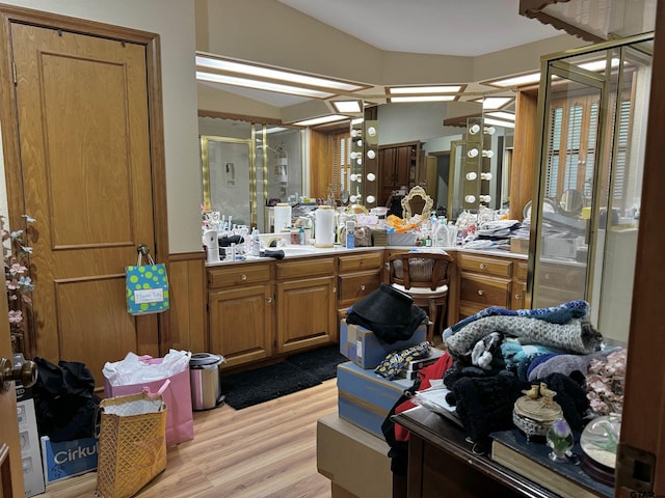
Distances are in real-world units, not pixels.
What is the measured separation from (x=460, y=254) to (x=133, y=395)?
2800mm

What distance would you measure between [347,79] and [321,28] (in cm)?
44

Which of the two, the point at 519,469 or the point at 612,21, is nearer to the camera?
the point at 519,469

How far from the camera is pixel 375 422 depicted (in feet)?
5.16

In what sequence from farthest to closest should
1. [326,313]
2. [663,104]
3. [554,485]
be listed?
1. [326,313]
2. [554,485]
3. [663,104]

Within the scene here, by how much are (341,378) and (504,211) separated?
3.00m

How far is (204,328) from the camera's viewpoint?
301 centimetres

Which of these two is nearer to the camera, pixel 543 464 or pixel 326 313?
pixel 543 464

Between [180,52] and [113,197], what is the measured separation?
0.96 m

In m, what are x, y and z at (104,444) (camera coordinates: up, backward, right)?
(-0.87, -2.01, -1.01)

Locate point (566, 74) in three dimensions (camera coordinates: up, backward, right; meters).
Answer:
(1.02, -2.63, 1.36)

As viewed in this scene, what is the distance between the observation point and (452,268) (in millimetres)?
3930

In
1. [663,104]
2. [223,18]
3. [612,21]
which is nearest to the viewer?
[663,104]

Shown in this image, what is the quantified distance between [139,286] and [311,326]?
4.73 feet

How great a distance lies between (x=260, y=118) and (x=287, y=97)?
339 millimetres

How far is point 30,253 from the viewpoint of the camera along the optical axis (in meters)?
2.36

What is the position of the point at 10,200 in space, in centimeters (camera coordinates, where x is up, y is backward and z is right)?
(24, -229, -163)

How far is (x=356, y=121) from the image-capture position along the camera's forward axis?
4.34 metres

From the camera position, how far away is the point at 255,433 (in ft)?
8.23

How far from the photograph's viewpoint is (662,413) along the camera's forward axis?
1.66ft

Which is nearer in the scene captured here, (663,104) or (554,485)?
(663,104)

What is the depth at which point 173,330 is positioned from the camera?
2867 millimetres

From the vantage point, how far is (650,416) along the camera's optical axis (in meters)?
0.51
